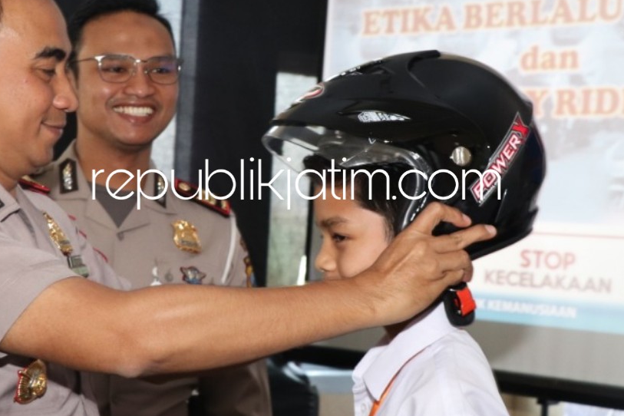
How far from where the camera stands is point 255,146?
12.9 ft

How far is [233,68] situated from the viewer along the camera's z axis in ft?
12.8

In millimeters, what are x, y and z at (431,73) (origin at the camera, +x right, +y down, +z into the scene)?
(170, -191, 1633)

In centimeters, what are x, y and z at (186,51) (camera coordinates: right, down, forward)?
(-42, -52, 383)

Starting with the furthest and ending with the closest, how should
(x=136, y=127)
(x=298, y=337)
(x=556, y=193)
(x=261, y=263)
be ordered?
(x=261, y=263) > (x=556, y=193) > (x=136, y=127) > (x=298, y=337)

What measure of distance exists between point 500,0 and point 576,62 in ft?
1.08

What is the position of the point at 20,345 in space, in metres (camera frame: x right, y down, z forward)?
(-0.41, 0.19, 1.63)

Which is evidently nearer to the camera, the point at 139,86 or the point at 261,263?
the point at 139,86

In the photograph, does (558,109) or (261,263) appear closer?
(558,109)

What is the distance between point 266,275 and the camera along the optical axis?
3.96 m

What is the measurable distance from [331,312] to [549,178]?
1.91 metres

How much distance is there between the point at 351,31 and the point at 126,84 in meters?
1.28

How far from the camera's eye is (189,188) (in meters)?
2.86

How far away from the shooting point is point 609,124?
3.22 meters

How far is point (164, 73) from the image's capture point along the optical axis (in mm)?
2766

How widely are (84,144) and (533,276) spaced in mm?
1368

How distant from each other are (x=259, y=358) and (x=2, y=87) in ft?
2.05

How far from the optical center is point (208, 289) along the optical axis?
166 cm

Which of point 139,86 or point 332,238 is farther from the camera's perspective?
point 139,86

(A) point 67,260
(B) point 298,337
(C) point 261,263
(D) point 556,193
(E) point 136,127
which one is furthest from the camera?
(C) point 261,263

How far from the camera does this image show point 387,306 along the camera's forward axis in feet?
5.05

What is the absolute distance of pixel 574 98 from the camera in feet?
10.8

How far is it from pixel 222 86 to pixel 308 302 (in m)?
2.36
